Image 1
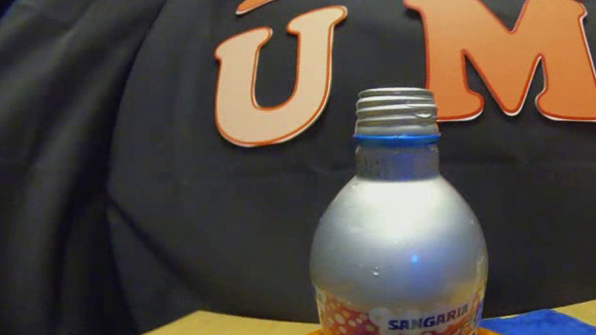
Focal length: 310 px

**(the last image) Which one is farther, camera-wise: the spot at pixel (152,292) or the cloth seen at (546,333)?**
spot at pixel (152,292)

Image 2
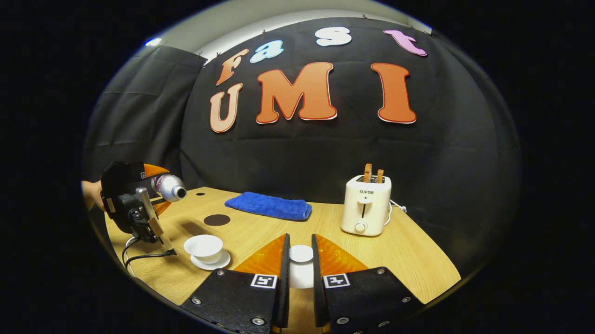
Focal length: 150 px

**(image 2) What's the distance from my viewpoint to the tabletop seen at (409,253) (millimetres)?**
211

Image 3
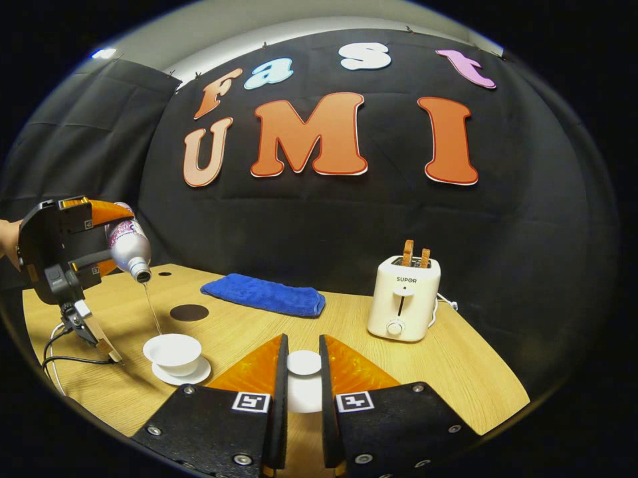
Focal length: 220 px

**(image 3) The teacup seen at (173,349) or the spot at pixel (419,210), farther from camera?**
spot at pixel (419,210)

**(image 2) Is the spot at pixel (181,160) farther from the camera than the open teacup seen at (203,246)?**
yes

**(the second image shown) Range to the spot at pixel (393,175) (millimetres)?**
467

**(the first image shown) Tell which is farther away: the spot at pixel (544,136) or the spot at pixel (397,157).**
spot at pixel (544,136)

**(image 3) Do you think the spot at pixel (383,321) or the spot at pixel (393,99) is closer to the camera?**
spot at pixel (383,321)

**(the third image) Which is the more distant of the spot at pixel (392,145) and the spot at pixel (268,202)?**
spot at pixel (268,202)

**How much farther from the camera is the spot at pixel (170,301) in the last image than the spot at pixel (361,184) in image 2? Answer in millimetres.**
118

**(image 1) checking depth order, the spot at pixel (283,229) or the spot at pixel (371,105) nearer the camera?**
spot at pixel (371,105)

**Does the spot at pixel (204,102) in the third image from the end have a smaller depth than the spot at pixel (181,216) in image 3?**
yes

